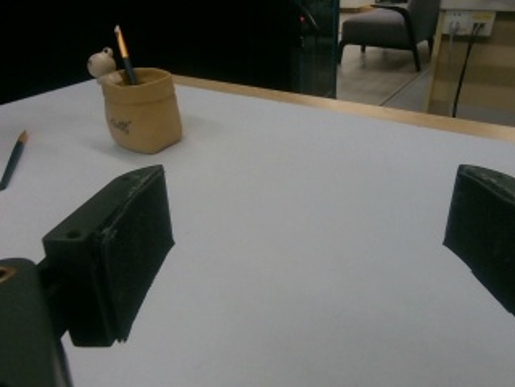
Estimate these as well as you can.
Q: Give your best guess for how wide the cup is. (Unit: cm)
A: 7
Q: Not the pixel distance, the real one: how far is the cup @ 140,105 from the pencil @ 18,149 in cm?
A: 17
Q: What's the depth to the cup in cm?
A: 36
